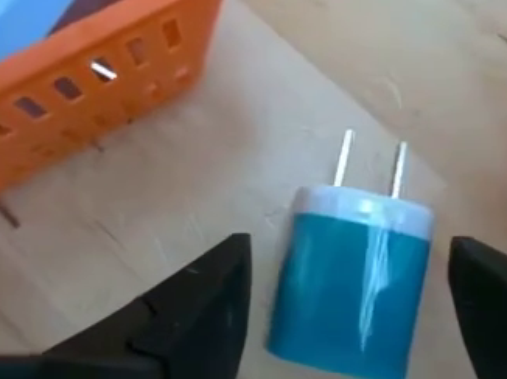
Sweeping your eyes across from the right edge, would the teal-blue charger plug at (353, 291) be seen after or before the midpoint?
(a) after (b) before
b
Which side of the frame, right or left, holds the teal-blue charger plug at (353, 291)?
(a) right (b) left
a
